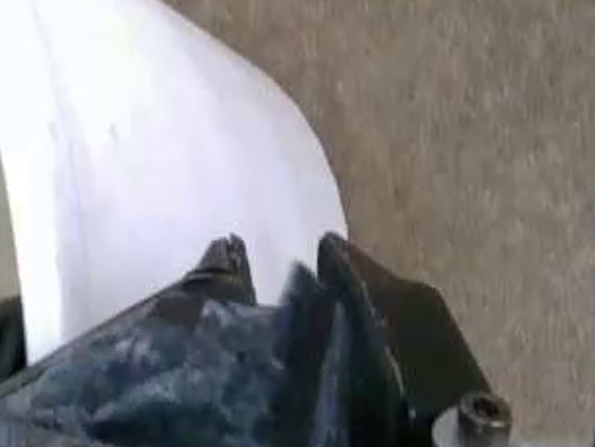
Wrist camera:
- Is the surface at (383,199) or the surface at (75,260) the nearer one?
(A) the surface at (383,199)
(B) the surface at (75,260)
- B
- how far apart the surface at (383,199) and the surface at (497,329)
(A) 0.08 m
(B) 0.05 m
- A
- Give me the depth of the surface at (8,260).
(A) 0.35 m
(B) 1.12 m
(C) 0.62 m
- A
- Measure how far the surface at (477,191) and the surface at (556,14) are from each other.
(A) 0.14 m
(B) 0.07 m
- B
- How much distance lies between the surface at (75,260) and the surface at (489,247), point to point?
(A) 0.42 m
(B) 0.27 m
- B
